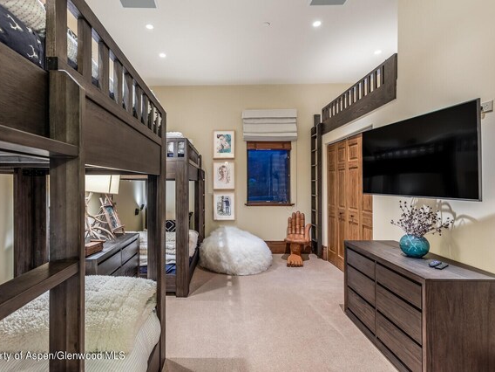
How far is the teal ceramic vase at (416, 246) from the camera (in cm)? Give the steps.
Edge pixels: (399, 245), (429, 245)
Physical size ≈ 22.5 cm
Size in the image = 429 - 399 = 30 px
Focal length ≈ 270 px
Distance = focal length · physical size / size in the image = 270 · 22.5 / 30 = 202.5 cm
